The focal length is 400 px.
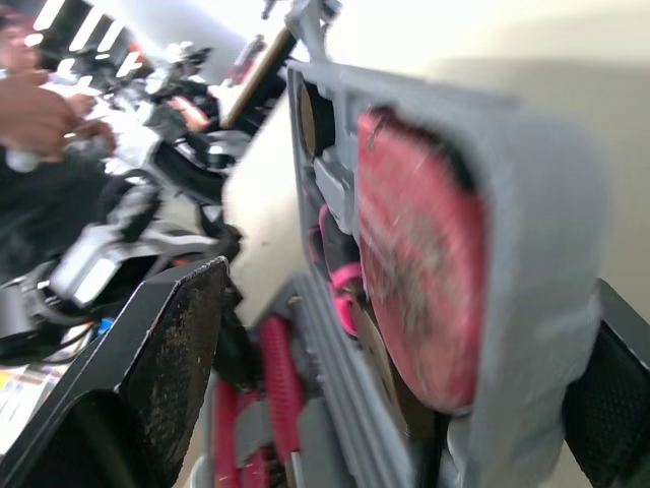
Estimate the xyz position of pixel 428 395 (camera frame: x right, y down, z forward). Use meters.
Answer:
(0.019, 0.028, 0.073)

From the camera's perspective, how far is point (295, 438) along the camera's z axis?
0.182 meters

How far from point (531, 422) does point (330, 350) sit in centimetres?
11.6

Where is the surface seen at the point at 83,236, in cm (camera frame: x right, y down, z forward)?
(-14.9, -0.6, 24.5)

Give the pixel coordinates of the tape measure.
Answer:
(427, 264)

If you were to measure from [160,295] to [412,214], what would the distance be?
0.047 m

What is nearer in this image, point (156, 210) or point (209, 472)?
point (209, 472)

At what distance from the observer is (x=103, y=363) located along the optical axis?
0.058m

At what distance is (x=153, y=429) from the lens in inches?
2.41

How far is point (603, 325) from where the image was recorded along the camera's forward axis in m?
0.062

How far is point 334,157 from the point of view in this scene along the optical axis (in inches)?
6.58

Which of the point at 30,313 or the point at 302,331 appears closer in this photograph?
the point at 302,331

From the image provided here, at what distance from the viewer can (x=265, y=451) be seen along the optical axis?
7.77 inches

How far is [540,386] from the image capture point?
0.207ft

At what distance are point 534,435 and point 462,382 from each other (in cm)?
1.8

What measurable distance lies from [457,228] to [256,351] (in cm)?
22.1

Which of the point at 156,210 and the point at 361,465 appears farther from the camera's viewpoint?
the point at 156,210

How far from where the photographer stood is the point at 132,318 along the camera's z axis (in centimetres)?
6.4
